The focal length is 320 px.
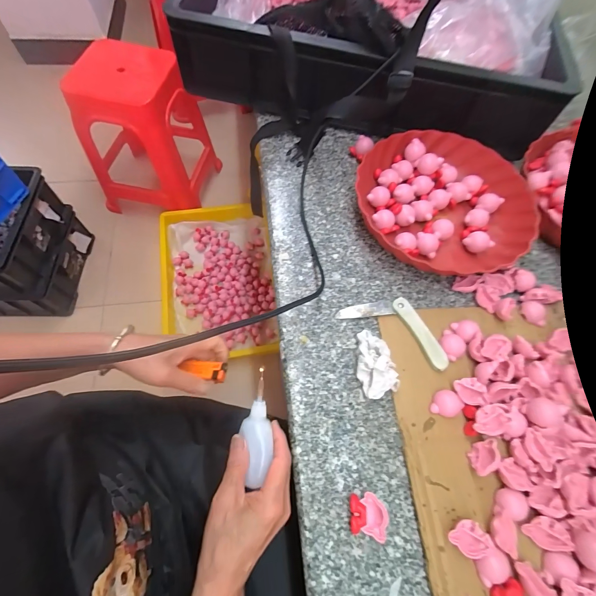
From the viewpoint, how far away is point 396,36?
17.24 inches

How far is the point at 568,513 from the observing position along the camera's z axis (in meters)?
0.30

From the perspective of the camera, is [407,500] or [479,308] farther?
[479,308]

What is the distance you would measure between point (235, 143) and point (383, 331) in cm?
163.4

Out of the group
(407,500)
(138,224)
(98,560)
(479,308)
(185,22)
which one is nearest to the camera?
(98,560)

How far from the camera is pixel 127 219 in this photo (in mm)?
1377

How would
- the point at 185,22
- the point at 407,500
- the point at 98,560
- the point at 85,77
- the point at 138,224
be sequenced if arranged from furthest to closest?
the point at 138,224
the point at 85,77
the point at 185,22
the point at 407,500
the point at 98,560

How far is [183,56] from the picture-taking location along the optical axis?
20.16 inches

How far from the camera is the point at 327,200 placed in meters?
0.48

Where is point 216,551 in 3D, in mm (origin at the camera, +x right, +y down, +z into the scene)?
(-69, 216, 269)

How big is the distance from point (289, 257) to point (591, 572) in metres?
0.43

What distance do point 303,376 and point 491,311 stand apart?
0.26 metres

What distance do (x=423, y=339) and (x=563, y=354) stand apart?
0.17 metres

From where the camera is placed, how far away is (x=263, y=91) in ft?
1.76

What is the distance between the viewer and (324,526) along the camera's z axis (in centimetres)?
30.3

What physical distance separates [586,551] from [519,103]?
53.2cm

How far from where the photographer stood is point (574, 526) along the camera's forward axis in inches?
11.76

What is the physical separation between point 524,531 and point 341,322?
26.9cm

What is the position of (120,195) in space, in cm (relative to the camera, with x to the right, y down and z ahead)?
(-69.9, -40.4, 124.1)

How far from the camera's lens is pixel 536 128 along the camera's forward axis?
47.8 cm

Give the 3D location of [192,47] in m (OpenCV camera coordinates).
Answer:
(-0.164, -0.388, 0.489)

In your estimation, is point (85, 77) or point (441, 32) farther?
point (85, 77)

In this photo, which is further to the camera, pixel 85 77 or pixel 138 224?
pixel 138 224
